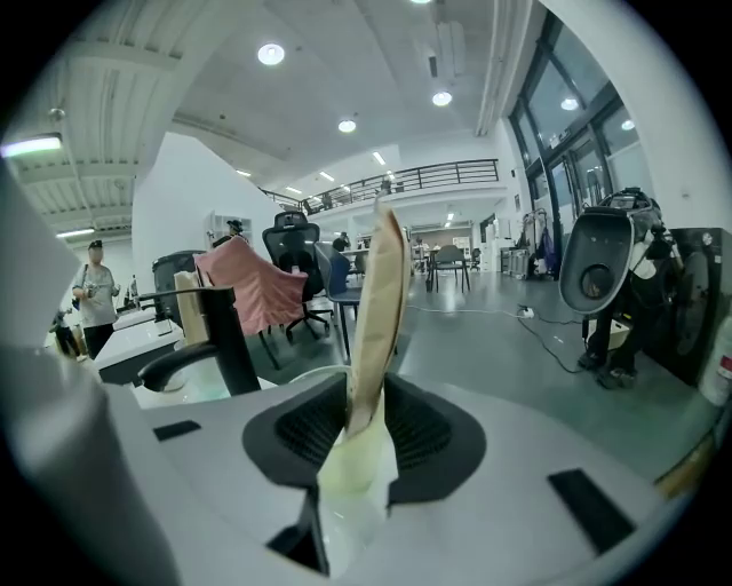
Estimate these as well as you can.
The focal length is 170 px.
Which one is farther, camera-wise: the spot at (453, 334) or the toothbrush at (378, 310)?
The spot at (453, 334).
